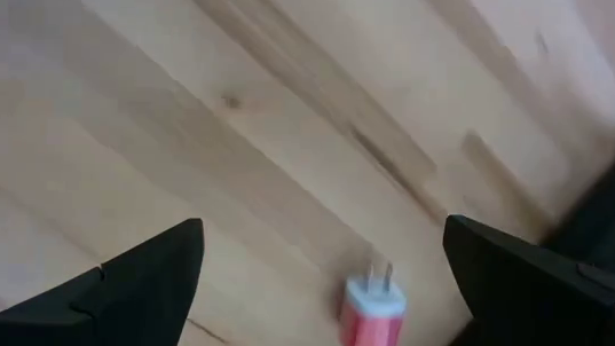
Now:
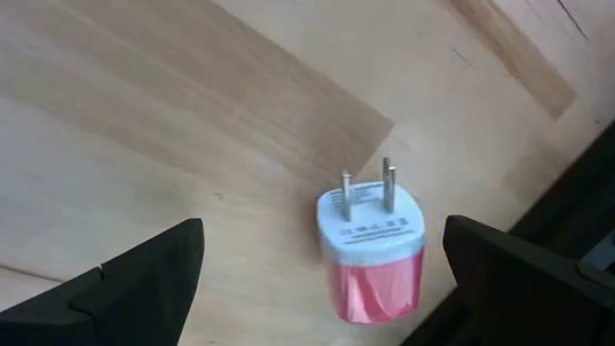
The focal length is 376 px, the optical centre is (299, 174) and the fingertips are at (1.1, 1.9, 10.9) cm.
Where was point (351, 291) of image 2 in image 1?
[360, 333]
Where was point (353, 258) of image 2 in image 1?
[367, 310]
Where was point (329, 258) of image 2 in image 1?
[349, 311]
